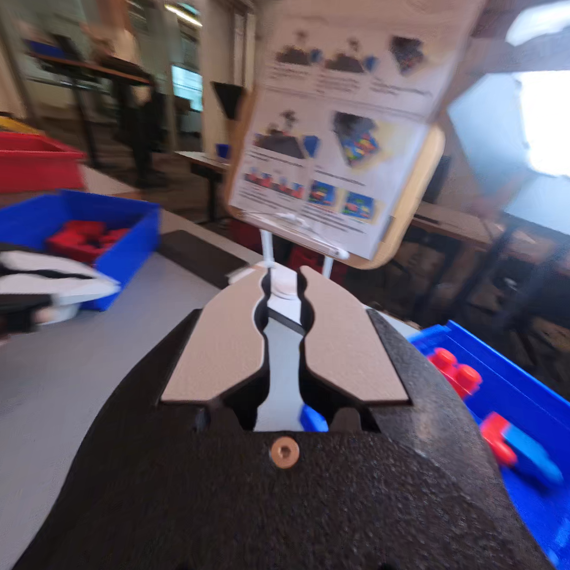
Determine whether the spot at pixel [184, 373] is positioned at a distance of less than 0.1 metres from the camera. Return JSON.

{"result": true}

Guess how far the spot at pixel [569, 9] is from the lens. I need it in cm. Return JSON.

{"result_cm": 22.1}

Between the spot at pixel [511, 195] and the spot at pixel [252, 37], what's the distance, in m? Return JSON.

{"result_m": 5.551}

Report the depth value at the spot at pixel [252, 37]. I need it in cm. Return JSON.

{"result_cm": 409.5}

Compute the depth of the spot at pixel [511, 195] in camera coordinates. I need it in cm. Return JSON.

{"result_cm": 45.2}

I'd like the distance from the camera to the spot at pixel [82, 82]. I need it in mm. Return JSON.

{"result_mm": 4414}

